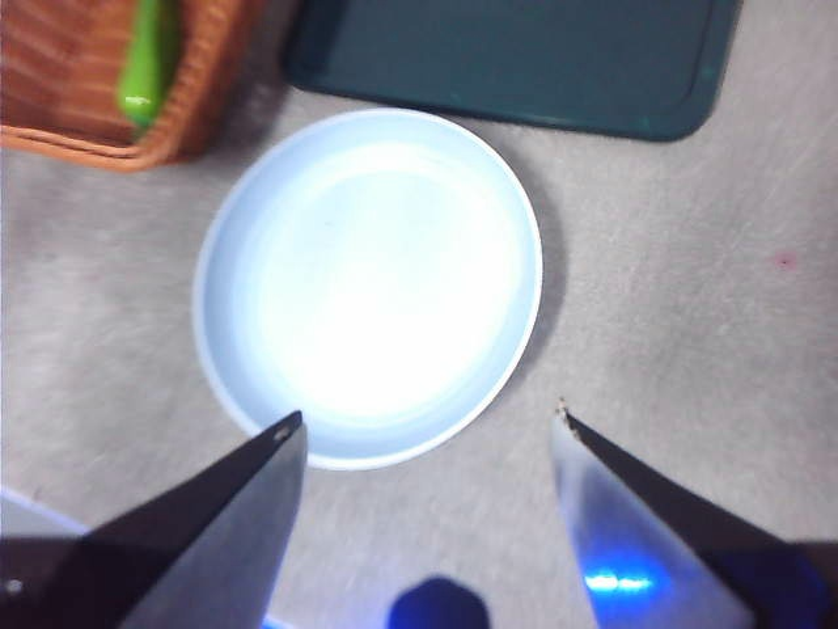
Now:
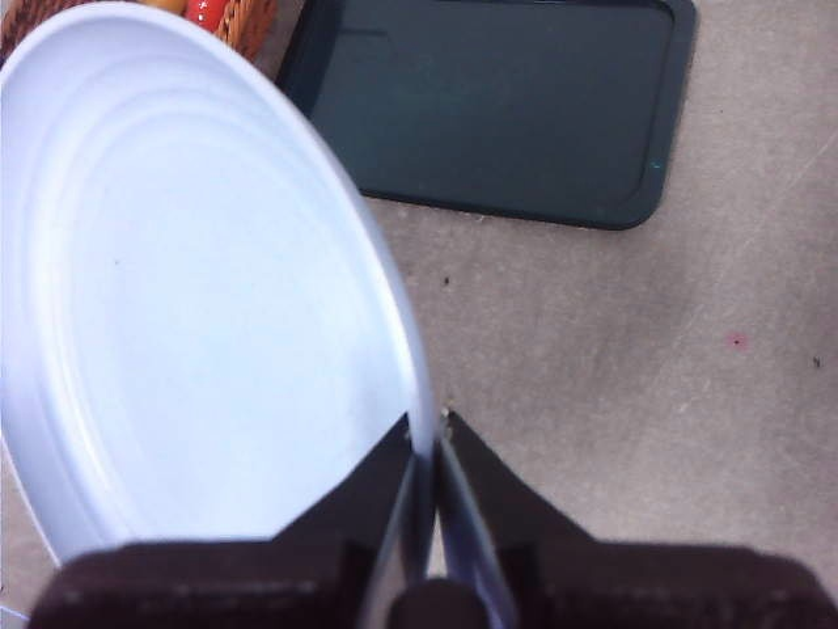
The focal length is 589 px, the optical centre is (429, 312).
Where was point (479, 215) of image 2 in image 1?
[515, 127]
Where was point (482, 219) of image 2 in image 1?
[518, 131]
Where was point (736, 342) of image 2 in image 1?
[784, 262]
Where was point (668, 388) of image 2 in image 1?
[708, 309]
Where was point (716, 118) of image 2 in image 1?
[777, 23]
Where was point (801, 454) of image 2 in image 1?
out of view
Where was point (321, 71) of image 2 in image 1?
out of view
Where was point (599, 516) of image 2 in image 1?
[629, 437]
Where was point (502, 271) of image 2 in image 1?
[537, 187]
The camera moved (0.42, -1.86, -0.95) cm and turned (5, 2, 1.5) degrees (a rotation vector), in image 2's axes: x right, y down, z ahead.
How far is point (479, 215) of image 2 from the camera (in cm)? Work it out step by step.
Match in image 1: (515, 127)
Lens distortion: small
Without the rotation = (515, 127) rotated by (-5, -2, -1.5) degrees = (488, 181)
Disparity in y = 181 - 215 = -34 px
Pixels from centre = 181 - 312 = -131 px
Depth = (focal length · move down - pixels from centre · move ahead) / disparity = (589 · (-1.86) - (-131) · (-0.95)) / (-34) = (-1095.54 - 124.45) / (-34) = -1219.99 / (-34) = 35.9 cm
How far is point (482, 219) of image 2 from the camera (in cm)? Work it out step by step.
Match in image 1: (518, 131)
Lens distortion: small
Without the rotation = (518, 131) rotated by (-5, -2, -1.5) degrees = (491, 185)
Disparity in y = 185 - 219 = -34 px
Pixels from centre = 185 - 312 = -127 px
Depth = (focal length · move down - pixels from centre · move ahead) / disparity = (589 · (-1.86) - (-127) · (-0.95)) / (-34) = (-1095.54 - 120.65) / (-34) = -1216.19 / (-34) = 35.8 cm
